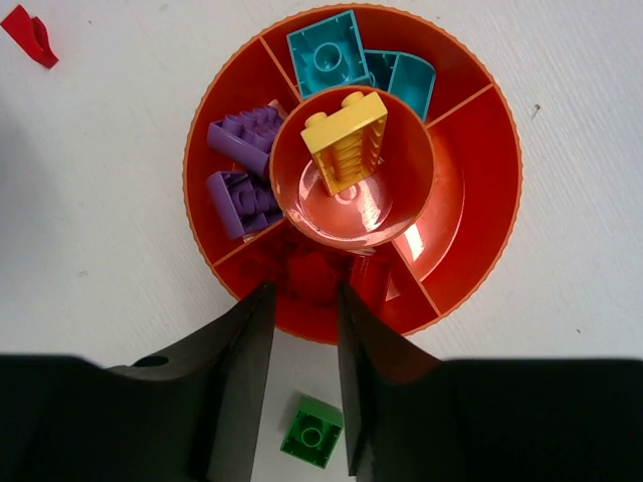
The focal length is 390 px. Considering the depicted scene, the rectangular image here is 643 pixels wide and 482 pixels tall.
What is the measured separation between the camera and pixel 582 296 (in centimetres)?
26.4

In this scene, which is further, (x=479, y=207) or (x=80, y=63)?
(x=80, y=63)

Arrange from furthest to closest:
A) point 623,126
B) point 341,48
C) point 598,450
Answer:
point 623,126 → point 341,48 → point 598,450

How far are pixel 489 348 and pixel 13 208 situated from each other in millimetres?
347

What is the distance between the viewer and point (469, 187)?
20.5 centimetres

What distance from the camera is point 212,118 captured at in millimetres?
181

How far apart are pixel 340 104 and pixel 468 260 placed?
0.093 m

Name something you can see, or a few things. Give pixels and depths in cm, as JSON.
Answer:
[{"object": "central cup", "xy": [352, 211], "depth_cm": 16.8}, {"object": "yellow lego", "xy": [346, 141], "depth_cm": 14.9}]

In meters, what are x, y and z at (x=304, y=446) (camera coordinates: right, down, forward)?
(-0.011, 0.130, 0.256)

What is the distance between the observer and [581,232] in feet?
0.859

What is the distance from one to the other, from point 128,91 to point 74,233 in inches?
4.15

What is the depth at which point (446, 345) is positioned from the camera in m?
0.268

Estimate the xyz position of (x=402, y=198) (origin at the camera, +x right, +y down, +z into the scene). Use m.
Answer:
(0.034, -0.020, 0.164)

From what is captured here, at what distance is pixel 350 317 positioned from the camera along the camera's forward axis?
0.350 ft

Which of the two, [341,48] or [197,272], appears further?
[197,272]

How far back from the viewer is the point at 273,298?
5.44 inches

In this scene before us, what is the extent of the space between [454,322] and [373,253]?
117mm

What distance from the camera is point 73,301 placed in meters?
0.276
